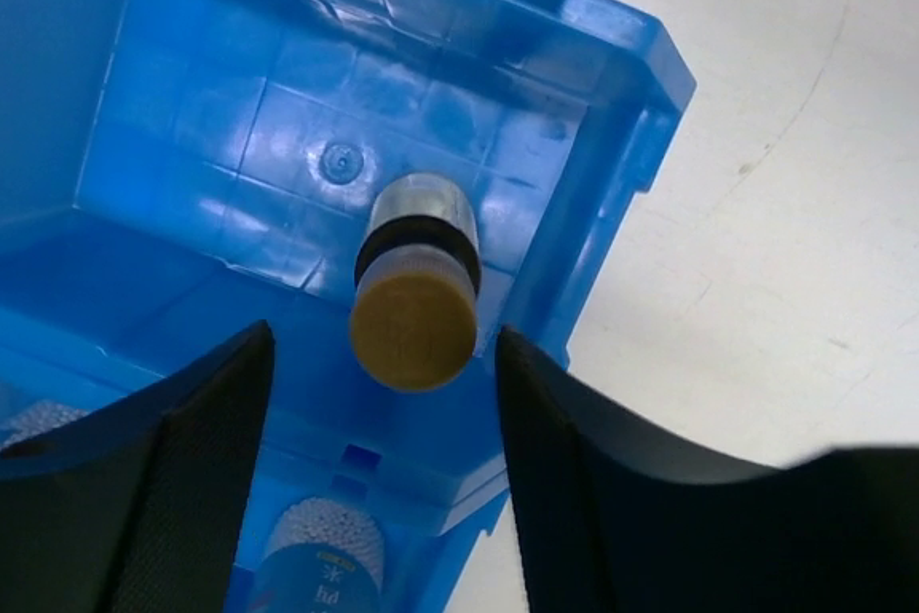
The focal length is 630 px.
With respect to the fingers, the blue three-compartment bin near (169, 80) is located on the left.
The camera depth at the blue three-compartment bin near (169, 80) is 272 millimetres.
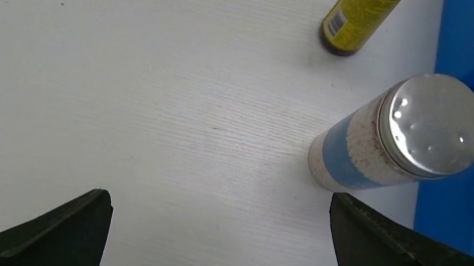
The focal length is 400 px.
With respect to the fingers, the silver-capped container near (423, 131) is located on the right.
The camera depth at the silver-capped container near (423, 131) is 208 millimetres.
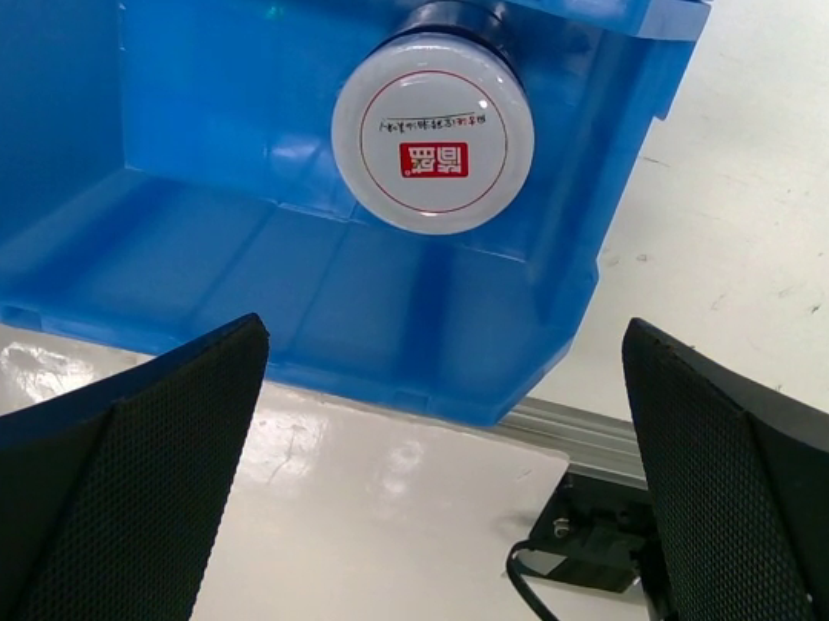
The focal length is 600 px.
With respect to the fingers, the blue three-compartment bin near (172, 32) is located on the left.
The camera depth at the blue three-compartment bin near (172, 32) is 260 millimetres.
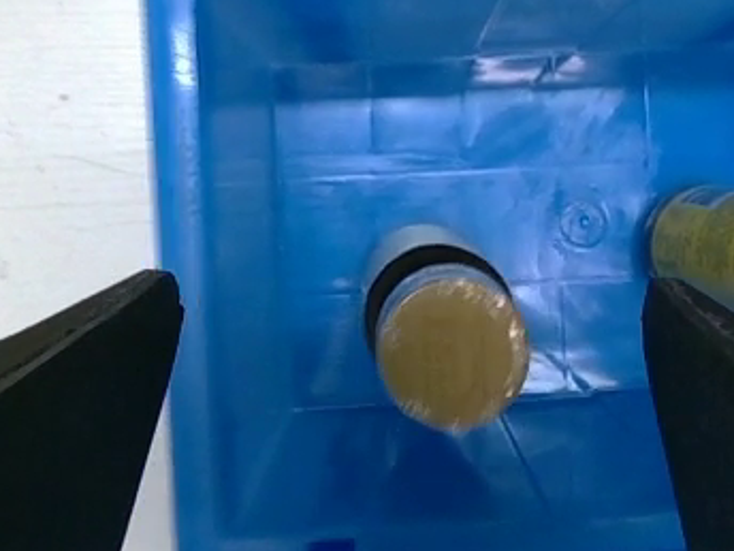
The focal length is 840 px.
With respect to the fingers, the blue three-compartment bin near (506, 86) is located on the right.
The camera depth at the blue three-compartment bin near (506, 86) is 306 millimetres.
